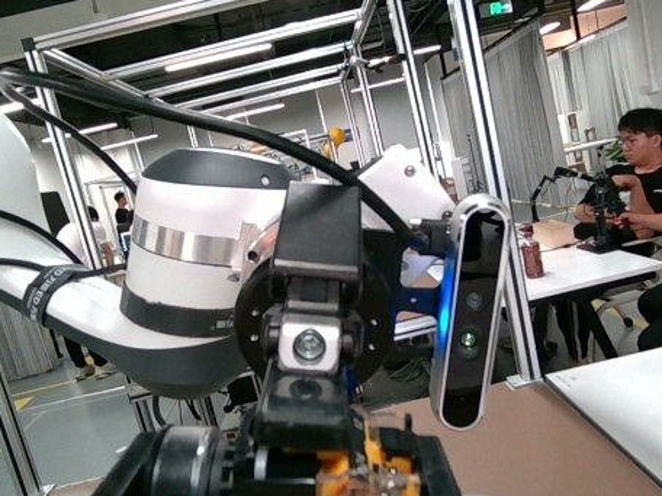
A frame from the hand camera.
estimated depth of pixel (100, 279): 39.7 centimetres
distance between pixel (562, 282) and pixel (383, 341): 195.5 centimetres
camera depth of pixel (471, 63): 115.5 centimetres
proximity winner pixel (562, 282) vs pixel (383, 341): Pixel (383, 341)
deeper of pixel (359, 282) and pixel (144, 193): Pixel (144, 193)
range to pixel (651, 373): 117.3 centimetres
